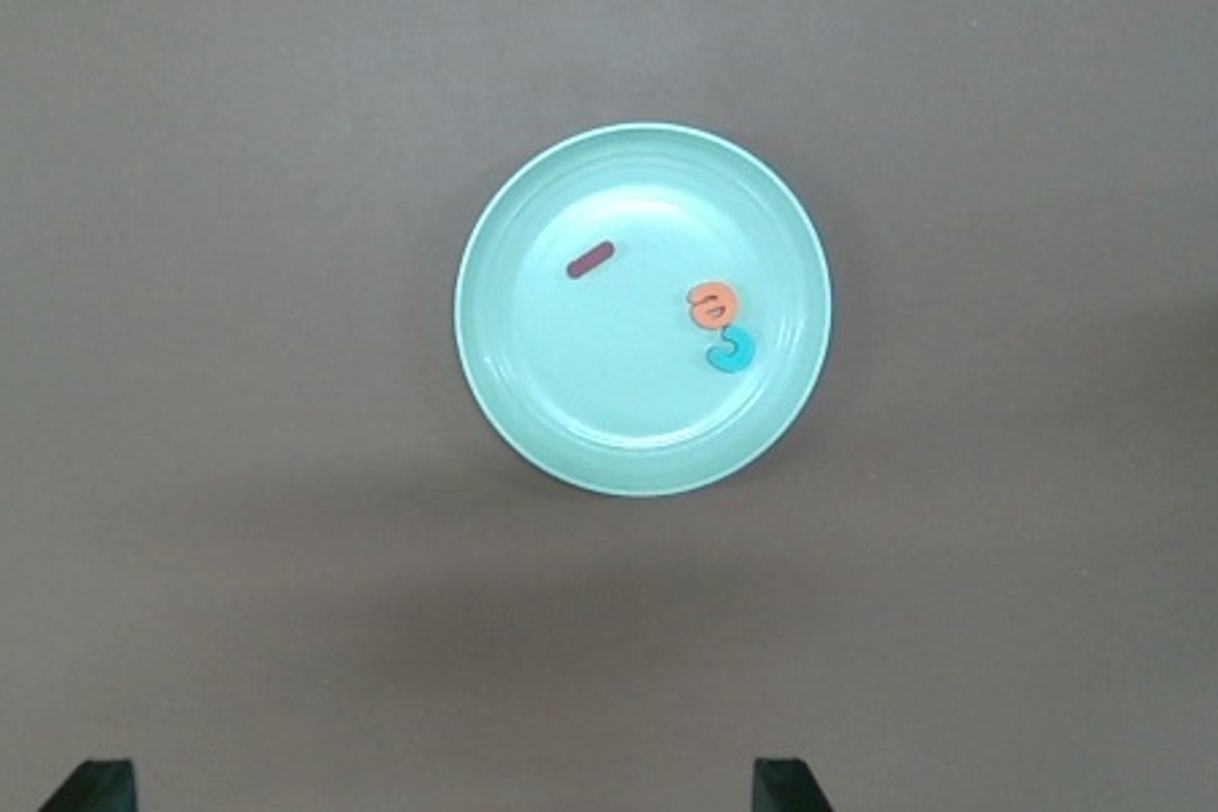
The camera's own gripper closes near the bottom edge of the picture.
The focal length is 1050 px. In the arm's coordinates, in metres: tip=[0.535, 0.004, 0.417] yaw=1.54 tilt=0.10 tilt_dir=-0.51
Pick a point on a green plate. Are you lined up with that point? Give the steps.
Green plate: pixel (609, 377)
Spot straight below the gripper: (531, 366)
Gap right in the picture: about 0.042 m
Gap up in the picture: about -0.007 m
Picture right, in the arm's axes = (cos(yaw), sin(yaw)) = (cos(1.54), sin(1.54)) = (0.031, 1.000)
Picture up, in the arm's axes = (-sin(yaw), cos(yaw)) = (-1.000, 0.031)
Move = gap right * picture right + gap up * picture up = 0.042 * (0.031, 1.000) + (-0.007) * (-1.000, 0.031) = (0.008, 0.042) m
Goal = tip + move = (0.535, 0.004) + (0.008, 0.042) = (0.543, 0.046) m
Length of the move = sqrt(0.008^2 + 0.042^2) = 0.043 m
Lined up (within 0.02 m)? 0.043 >= 0.02, so no
